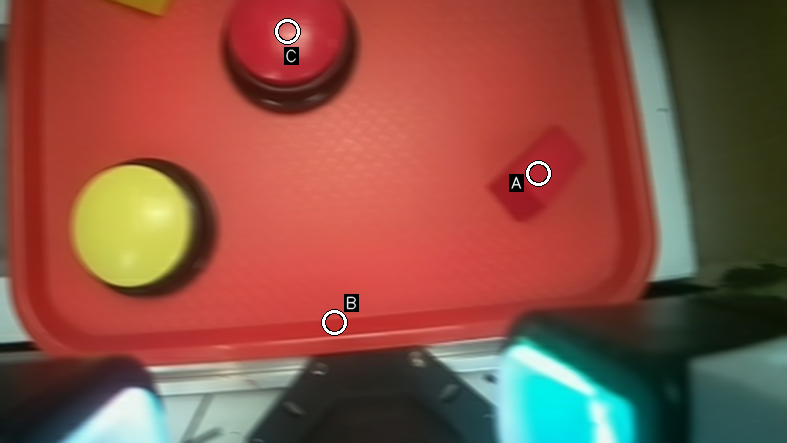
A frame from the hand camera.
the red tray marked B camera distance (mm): 316
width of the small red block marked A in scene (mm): 37
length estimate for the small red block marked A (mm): 68
